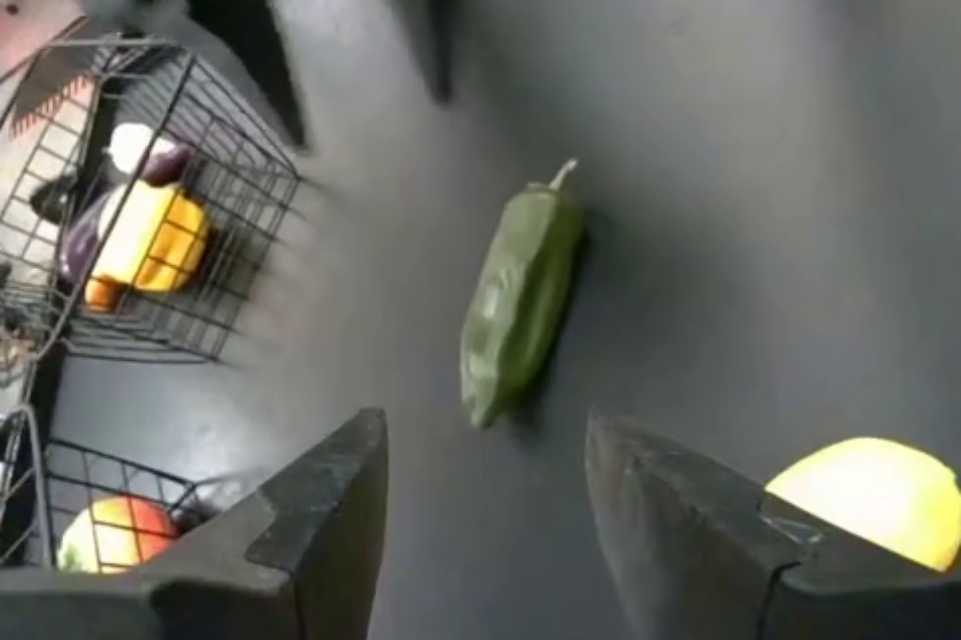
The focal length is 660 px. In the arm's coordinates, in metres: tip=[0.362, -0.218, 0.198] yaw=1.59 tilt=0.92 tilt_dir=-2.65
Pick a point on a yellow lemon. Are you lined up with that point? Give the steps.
Yellow lemon: pixel (871, 485)
Where the gripper would land, going straight down: (711, 545)
Error right in the picture ≈ 0.059 m
Error up in the picture ≈ 0.011 m
Picture right, in the arm's axes = (cos(yaw), sin(yaw)) = (cos(1.59), sin(1.59)) = (-0.019, 1.000)
Picture up, in the arm's axes = (-sin(yaw), cos(yaw)) = (-1.000, -0.019)
Move = error right × picture right + error up × picture up = 0.059 × (-0.019, 1.000) + 0.011 × (-1.000, -0.019) = (-0.012, 0.059) m
Target = tip + move = (0.362, -0.218) + (-0.012, 0.059) = (0.350, -0.159) m
Distance to move = √((-0.012)² + 0.059²) = 0.060 m
Lined up (within 0.02 m)? 0.060 ≥ 0.02, so no
